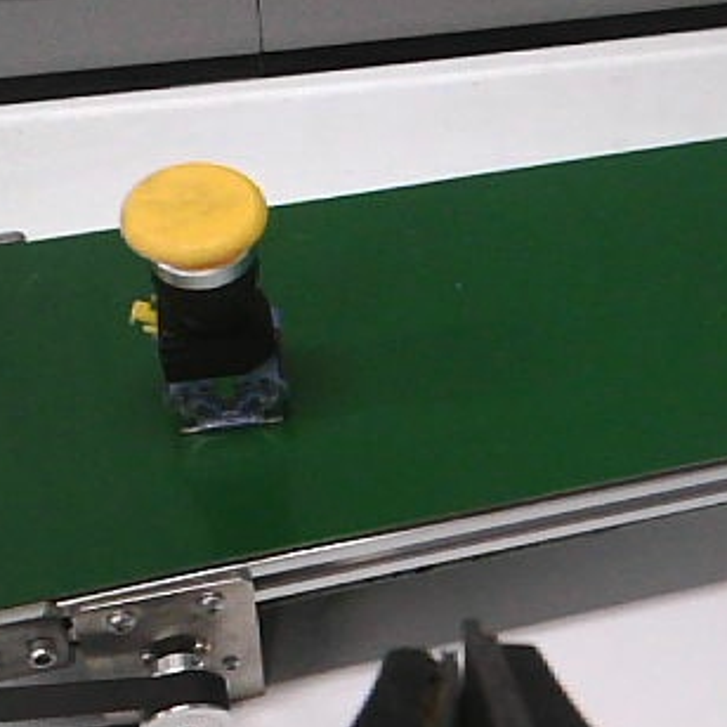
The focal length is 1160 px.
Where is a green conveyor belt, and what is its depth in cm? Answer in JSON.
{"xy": [508, 338], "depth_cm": 38.8}
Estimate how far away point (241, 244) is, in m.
0.30
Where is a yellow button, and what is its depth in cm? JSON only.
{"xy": [194, 215], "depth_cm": 30.0}
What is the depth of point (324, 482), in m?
0.35
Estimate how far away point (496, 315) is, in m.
0.40
